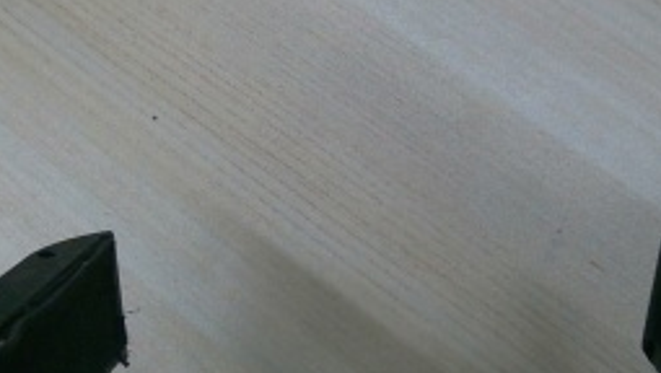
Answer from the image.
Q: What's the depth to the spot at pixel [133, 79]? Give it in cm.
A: around 13.7 centimeters
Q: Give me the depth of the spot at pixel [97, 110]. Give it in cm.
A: around 13.6 centimeters
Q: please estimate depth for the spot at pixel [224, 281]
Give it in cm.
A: around 12.5 centimeters
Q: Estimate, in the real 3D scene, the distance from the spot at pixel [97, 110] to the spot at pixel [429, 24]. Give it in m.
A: around 0.081 meters
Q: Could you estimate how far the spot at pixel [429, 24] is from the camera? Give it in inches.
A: around 5.2 inches
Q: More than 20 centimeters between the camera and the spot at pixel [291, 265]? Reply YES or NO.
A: NO
